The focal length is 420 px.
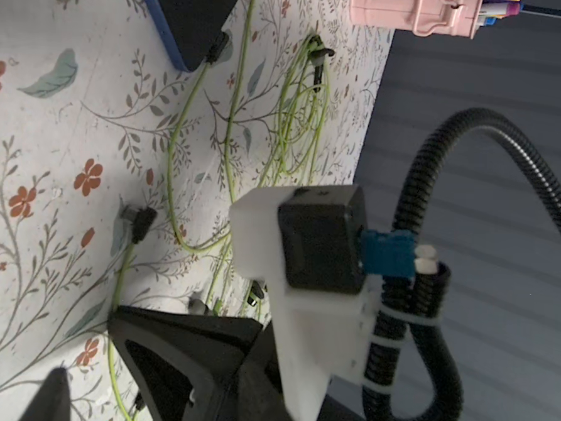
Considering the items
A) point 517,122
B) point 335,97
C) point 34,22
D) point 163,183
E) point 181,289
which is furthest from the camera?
point 517,122

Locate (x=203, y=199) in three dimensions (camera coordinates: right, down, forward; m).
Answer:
(-0.053, -0.007, 0.290)

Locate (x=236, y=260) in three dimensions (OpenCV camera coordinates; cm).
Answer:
(-1.8, 1.7, 16.6)

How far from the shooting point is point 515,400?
31.81 inches

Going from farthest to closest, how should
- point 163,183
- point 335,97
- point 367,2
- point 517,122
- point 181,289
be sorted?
point 517,122, point 335,97, point 367,2, point 181,289, point 163,183

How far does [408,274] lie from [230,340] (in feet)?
0.275

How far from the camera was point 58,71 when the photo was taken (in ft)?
0.466

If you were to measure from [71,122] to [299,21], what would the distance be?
25.3 centimetres

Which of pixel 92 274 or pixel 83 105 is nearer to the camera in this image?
pixel 83 105

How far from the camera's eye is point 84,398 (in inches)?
8.99

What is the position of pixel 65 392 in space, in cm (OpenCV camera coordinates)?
(-4.4, 3.6, 8.5)

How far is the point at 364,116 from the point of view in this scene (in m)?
0.727

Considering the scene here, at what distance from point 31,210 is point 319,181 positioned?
454 mm

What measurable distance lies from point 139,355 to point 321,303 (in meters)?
0.108

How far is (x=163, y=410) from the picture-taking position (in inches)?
8.16

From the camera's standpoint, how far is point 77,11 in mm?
142

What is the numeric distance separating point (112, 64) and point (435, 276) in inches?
5.65

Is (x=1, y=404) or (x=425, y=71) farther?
(x=425, y=71)

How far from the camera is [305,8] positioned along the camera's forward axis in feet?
1.185

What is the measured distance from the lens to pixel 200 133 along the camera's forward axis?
0.855ft

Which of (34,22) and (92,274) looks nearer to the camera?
(34,22)

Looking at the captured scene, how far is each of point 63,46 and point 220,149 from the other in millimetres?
158

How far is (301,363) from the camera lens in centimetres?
17.2
